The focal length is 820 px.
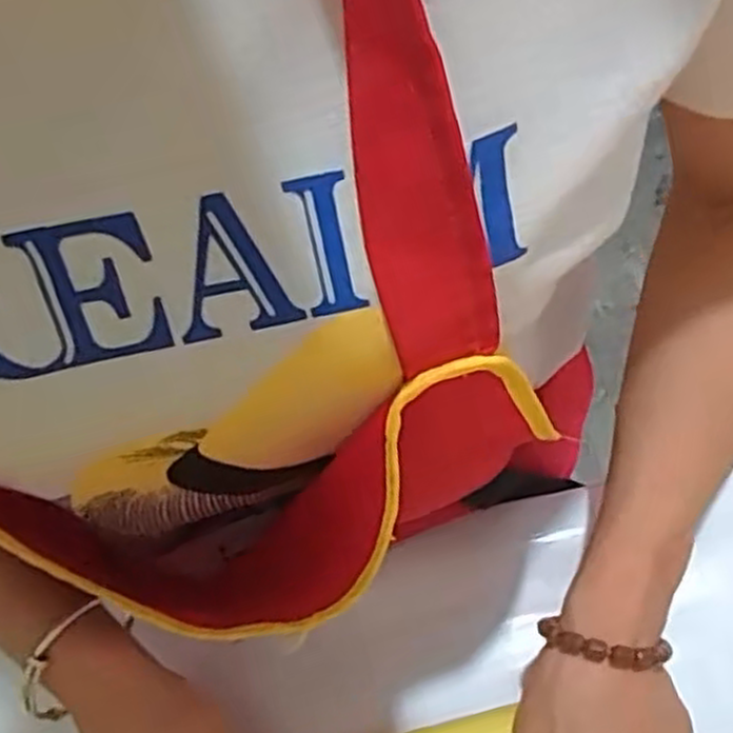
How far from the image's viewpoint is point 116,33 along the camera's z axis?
160 millimetres

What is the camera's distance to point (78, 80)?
0.163 m

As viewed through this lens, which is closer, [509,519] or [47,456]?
[47,456]

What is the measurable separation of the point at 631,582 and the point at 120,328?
221 millimetres

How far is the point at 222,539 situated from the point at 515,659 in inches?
6.33

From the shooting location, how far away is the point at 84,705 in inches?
12.76

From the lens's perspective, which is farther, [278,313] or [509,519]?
[509,519]

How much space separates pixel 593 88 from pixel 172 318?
0.105 m

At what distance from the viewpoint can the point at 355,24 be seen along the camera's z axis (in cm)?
16.0

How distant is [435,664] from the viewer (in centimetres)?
38.7

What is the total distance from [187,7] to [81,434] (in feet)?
0.302

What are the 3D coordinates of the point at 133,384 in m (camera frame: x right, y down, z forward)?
(-0.050, 0.006, 0.187)

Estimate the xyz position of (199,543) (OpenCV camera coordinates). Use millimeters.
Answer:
(-63, 70, 317)

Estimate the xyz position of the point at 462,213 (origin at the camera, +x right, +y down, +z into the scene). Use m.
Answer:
(0.020, -0.030, 0.170)

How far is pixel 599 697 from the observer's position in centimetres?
29.7

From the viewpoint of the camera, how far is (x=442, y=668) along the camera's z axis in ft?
1.265

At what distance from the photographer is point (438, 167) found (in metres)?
0.165

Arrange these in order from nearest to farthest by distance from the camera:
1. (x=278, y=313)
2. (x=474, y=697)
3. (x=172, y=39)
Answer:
(x=172, y=39)
(x=278, y=313)
(x=474, y=697)

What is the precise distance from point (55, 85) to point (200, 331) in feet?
0.169

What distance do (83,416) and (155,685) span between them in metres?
0.182

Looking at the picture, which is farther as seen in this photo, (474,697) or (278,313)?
(474,697)

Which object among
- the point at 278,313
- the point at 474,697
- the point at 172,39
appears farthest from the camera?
the point at 474,697

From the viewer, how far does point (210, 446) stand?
0.204 m
